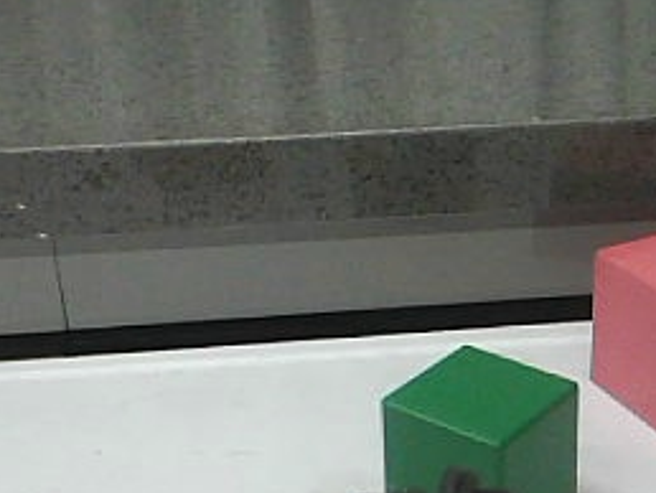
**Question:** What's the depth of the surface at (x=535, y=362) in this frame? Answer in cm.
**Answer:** 51.9 cm

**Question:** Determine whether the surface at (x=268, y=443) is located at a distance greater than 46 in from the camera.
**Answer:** no

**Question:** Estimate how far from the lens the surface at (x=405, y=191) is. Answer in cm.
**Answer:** 51.9 cm

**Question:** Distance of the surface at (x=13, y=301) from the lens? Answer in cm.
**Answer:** 54.3 cm

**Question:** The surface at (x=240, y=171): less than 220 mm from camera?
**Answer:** no

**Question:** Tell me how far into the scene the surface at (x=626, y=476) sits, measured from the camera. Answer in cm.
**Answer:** 43.9 cm

